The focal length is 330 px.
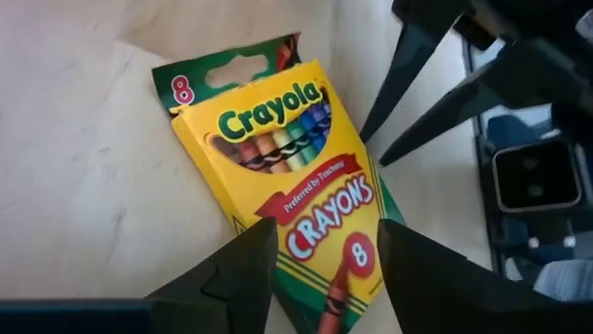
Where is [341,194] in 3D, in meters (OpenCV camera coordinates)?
(0.018, 0.011, 0.134)

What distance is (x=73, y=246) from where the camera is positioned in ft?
0.283

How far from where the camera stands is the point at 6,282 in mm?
77

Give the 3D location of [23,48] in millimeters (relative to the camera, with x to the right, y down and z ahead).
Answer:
(-76, -33, 91)

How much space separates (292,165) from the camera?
124mm

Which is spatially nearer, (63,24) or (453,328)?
(453,328)

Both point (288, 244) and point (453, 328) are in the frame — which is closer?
point (453, 328)

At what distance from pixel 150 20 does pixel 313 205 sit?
88 millimetres

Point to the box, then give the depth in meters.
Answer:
[292,181], 0.122 meters

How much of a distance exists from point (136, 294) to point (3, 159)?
1.91 inches

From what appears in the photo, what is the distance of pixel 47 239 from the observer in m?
0.083

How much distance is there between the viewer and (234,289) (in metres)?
0.063

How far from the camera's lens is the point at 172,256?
100 millimetres

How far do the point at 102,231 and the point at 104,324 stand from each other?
0.065m

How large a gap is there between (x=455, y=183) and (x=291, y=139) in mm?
135

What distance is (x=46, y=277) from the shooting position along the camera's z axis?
81 mm

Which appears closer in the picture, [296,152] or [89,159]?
[89,159]

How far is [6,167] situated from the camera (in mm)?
82
